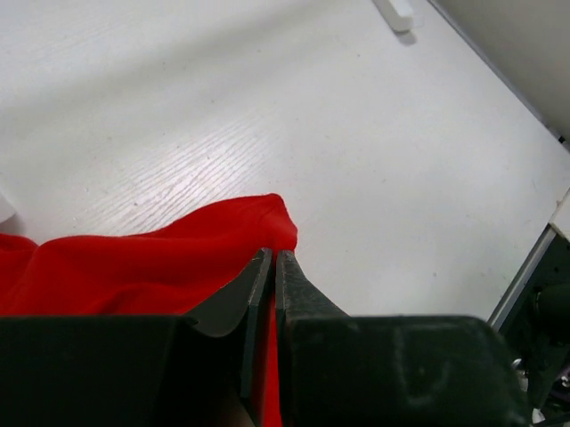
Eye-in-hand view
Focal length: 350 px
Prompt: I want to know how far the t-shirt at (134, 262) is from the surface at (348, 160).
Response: 23.0 cm

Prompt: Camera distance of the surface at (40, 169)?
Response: 27.2 cm

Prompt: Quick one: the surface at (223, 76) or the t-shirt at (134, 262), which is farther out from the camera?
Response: the surface at (223, 76)

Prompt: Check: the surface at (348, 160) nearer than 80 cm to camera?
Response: yes

